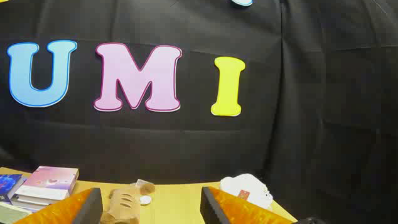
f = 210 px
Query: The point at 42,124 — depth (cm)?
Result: 67.8 centimeters.
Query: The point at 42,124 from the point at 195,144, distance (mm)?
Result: 675 millimeters.
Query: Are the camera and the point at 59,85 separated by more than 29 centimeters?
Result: Yes.
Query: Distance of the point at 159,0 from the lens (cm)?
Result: 77.5 centimeters.
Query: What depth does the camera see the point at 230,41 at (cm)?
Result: 90.7 centimeters.
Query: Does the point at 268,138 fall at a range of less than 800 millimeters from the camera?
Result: No.
